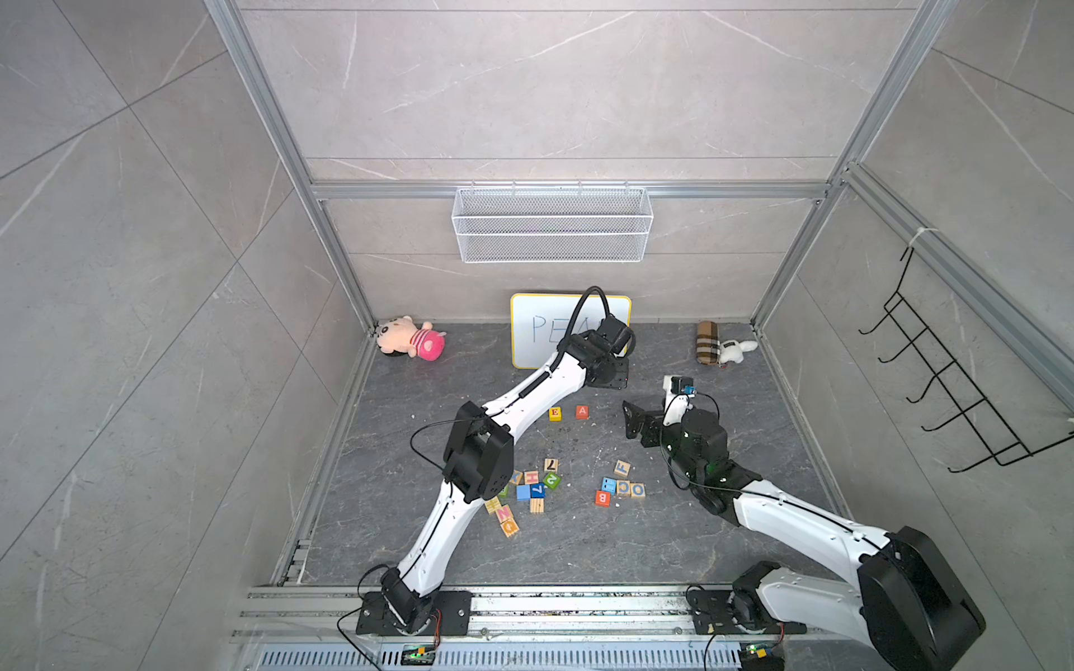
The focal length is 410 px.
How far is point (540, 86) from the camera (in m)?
0.785
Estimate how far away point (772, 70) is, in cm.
77.4
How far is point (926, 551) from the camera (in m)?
0.435
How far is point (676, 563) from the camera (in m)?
0.811
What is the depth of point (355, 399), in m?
1.083
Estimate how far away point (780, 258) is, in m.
1.107
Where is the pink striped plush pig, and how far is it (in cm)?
(396, 336), 110.0 cm
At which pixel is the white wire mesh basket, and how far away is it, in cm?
(489, 231), 95.5 cm
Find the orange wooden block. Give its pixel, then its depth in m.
(509, 527), 0.842 m
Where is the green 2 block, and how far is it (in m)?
(551, 480), 0.906 m
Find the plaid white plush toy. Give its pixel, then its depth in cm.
(710, 350), 111.9 cm
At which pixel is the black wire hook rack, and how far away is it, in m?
(1005, 444), 0.595 m
